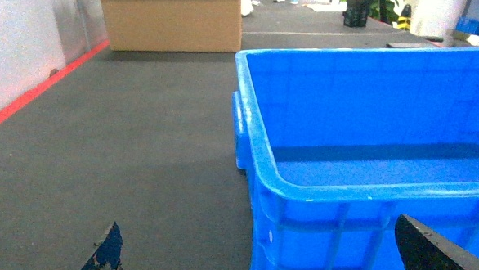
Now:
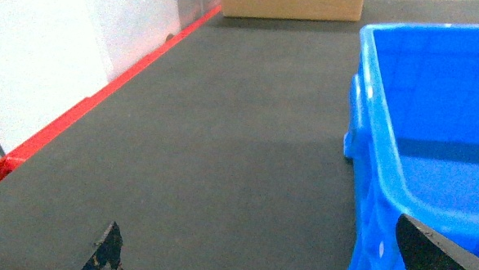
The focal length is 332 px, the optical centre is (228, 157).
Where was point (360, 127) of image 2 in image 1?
[241, 134]
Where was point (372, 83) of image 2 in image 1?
[247, 95]
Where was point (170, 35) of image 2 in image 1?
[54, 70]
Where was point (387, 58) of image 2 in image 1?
[261, 78]
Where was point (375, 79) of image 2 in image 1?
[250, 93]
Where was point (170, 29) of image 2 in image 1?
[53, 63]
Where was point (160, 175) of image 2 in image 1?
[53, 212]
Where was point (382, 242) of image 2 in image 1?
[270, 230]
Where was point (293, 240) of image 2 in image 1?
[199, 252]
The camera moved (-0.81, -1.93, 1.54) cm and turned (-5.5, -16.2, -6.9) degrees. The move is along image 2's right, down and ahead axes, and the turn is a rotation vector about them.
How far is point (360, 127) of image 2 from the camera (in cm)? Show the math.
Match in image 1: (241, 134)
Lens distortion: small
Corrected for the turn = (241, 134) rotated by (5.5, 16.2, 6.9) degrees = (344, 107)
Shift in y = 107 - 127 = -20 px
Pixels from centre = 107 - 157 = -50 px
Depth = (focal length · move down - pixels from centre · move ahead) / shift = (332 · (-1.93) - (-50) · 1.54) / (-20) = (-640.76 - (-77)) / (-20) = -563.76 / (-20) = 28.2 cm
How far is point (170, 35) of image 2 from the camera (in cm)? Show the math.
Match in image 1: (54, 70)
Lens distortion: small
Corrected for the turn = (54, 70) rotated by (5.5, 16.2, 6.9) degrees = (169, 31)
Shift in y = 31 - 35 = -4 px, too small to triangulate
Depth ≈ 106.8 cm
